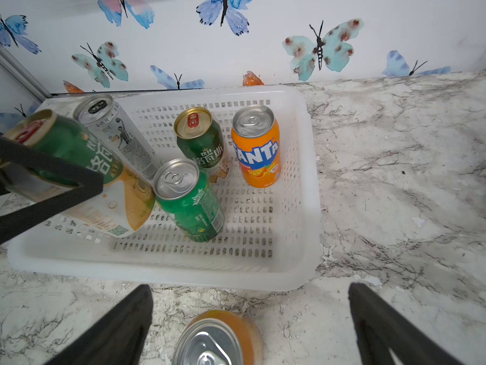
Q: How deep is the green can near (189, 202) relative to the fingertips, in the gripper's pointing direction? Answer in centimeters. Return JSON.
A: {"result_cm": 12.5}
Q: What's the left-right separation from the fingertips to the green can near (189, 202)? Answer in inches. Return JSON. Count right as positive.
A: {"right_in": -2.5}
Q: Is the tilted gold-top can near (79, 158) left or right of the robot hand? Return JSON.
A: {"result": "left"}
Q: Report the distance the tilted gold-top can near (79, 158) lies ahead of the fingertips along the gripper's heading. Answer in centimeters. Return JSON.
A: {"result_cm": 7.4}
